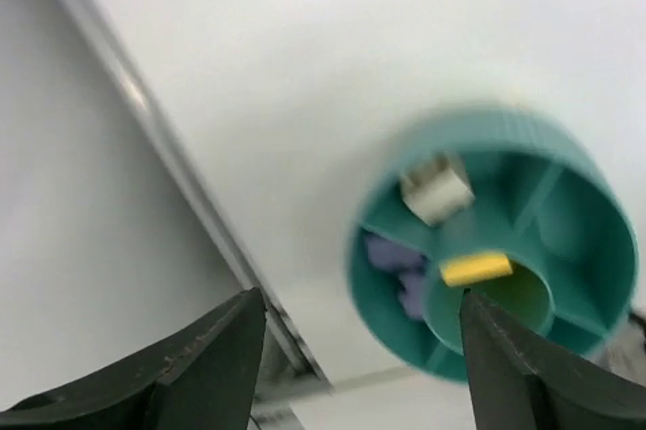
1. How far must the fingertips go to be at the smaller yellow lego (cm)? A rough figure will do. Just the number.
11
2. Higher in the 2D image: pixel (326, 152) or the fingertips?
pixel (326, 152)
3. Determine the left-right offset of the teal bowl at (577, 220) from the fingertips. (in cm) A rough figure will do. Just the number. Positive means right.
13
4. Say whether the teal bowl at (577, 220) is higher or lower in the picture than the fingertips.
higher
